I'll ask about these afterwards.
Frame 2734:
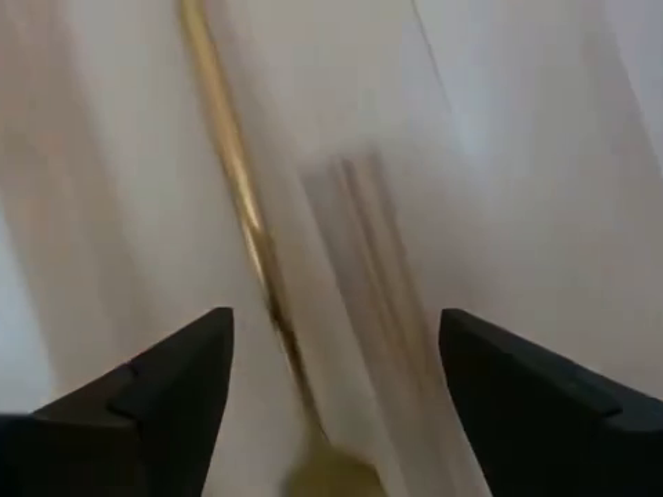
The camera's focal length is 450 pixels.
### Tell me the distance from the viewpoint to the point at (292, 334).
124 millimeters

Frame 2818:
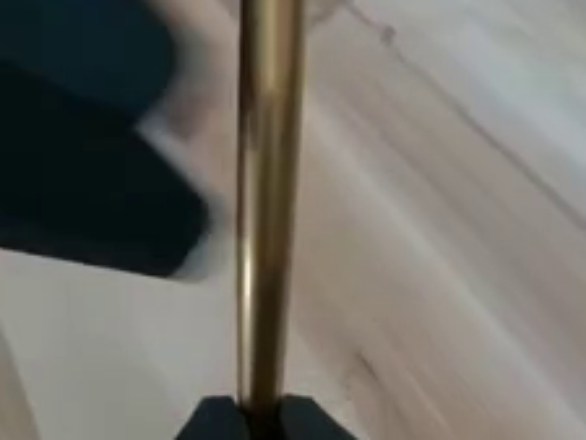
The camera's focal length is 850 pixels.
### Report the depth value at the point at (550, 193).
238 millimeters

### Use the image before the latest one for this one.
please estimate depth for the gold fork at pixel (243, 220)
124 millimeters

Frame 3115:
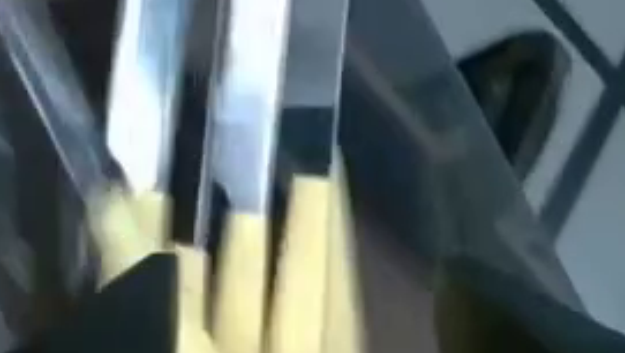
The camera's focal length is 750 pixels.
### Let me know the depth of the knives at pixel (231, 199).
174 millimeters

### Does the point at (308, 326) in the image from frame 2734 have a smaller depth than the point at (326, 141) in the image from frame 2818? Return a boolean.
true

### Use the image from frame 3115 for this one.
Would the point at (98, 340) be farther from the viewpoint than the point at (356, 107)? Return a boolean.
false

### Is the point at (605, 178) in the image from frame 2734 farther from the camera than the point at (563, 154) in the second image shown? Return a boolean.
false

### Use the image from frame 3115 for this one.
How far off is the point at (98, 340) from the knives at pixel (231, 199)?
100 millimeters

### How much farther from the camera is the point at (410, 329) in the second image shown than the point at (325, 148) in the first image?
109 millimeters

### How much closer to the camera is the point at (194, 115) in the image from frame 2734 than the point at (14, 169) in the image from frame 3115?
78 millimeters

